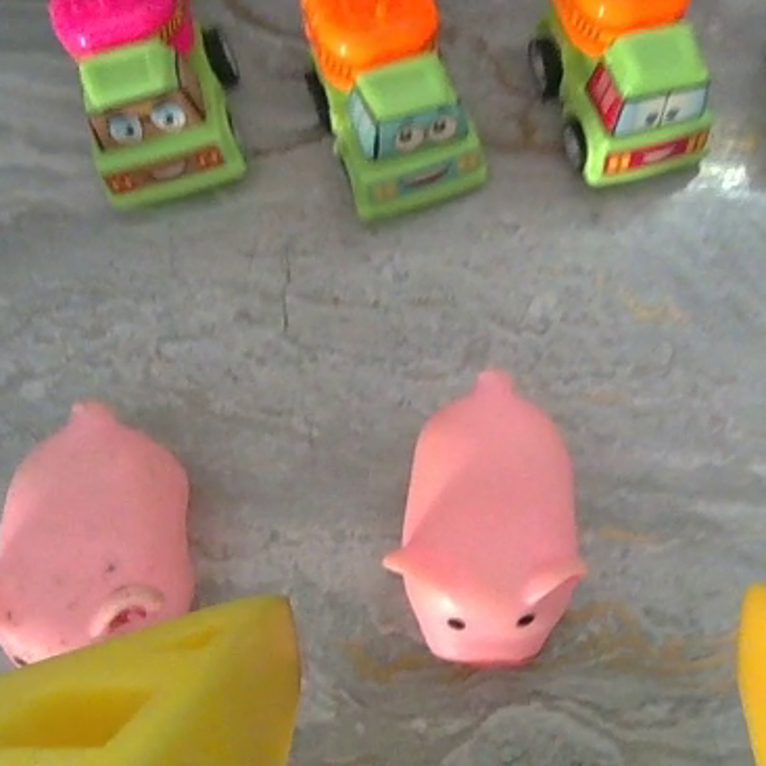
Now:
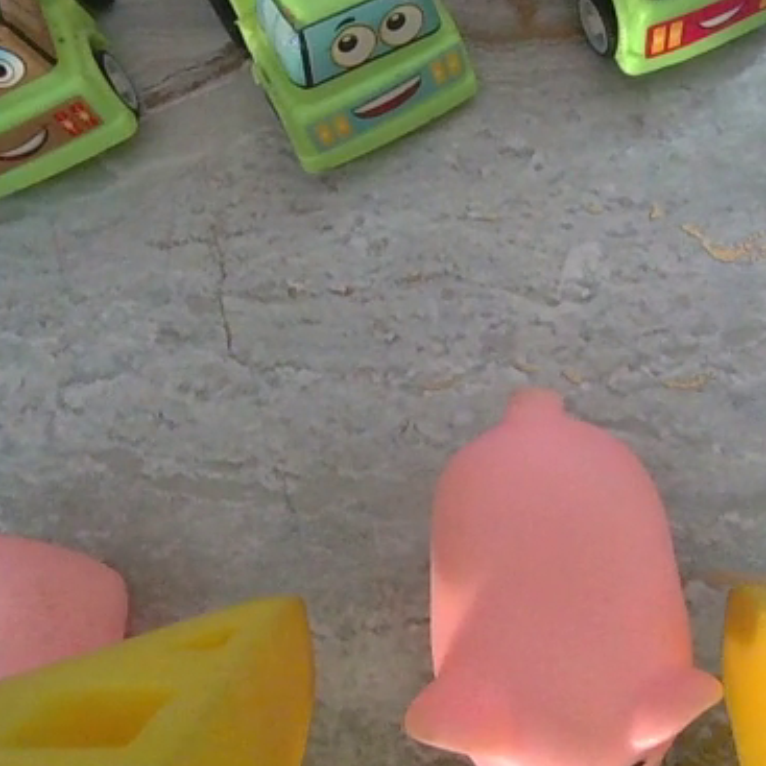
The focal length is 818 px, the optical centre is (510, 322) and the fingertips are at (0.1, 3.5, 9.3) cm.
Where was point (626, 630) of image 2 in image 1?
[533, 526]
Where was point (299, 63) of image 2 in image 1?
[371, 145]
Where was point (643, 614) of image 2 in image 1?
[546, 522]
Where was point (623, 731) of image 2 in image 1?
[520, 589]
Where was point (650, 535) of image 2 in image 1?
[559, 475]
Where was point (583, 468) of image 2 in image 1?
[520, 426]
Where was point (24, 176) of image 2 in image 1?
[161, 192]
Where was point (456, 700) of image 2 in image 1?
[414, 557]
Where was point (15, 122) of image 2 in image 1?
[168, 154]
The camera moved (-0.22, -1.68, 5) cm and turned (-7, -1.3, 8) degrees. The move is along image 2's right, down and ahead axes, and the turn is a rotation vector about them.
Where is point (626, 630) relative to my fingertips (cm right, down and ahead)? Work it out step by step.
Same point in image 1: (533, 526)
Lens distortion: small
With the camera's turn undone = (533, 526) rotated by (7, 1.3, -8) degrees = (572, 417)
Parallax in y = 417 − 630 = -213 px
Pixels from centre = 417 − 322 = 95 px
Depth = (focal length × move down − pixels from centre × move ahead) / parallax = (818 × (-1.68) − 95 × 5) / (-213) = (-1374.24 − 475) / (-213) = -1849.24 / (-213) = 8.7 cm
Right of the camera = (x − centre x) × depth / focal length = (626 − 510) × 8.7 / 818 = 1.2 cm
Down from the camera = (y − centre y) × depth / focal length = (630 − 322) × 8.7 / 818 = 3.3 cm
Offset = (right, down, depth) − fingertips = (1.2, 3.3, 8.7) − (0.1, 3.5, 9.3) = (1.1, -0.2, -0.6) cm
Between the fingers? yes
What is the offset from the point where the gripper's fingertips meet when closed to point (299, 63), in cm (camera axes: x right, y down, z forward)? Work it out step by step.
Same point in image 1: (371, 145)
Lens distortion: small
With the camera's turn undone = (371, 145) rotated by (7, 1.3, -8) degrees = (355, 59)
Parallax in x = 355 − 299 = 56 px
Pixels from centre = 355 − 510 = -155 px
Depth = (focal length × move right − pixels from centre × move ahead) / parallax = (818 × (-0.22) − (-155) × 5) / 56 = (-179.96 − (-775)) / 56 = 595.04 / 56 = 10.6 cm
Right of the camera = (x − centre x) × depth / focal length = (299 − 510) × 10.6 / 818 = -2.7 cm
Down from the camera = (y − centre y) × depth / focal length = (63 − 322) × 10.6 / 818 = -3.4 cm
Offset = (right, down, depth) − fingertips = (-2.7, -3.4, 10.6) − (0.1, 3.5, 9.3) = (-2.8, -6.9, 1.3) cm
Between the fingers? no
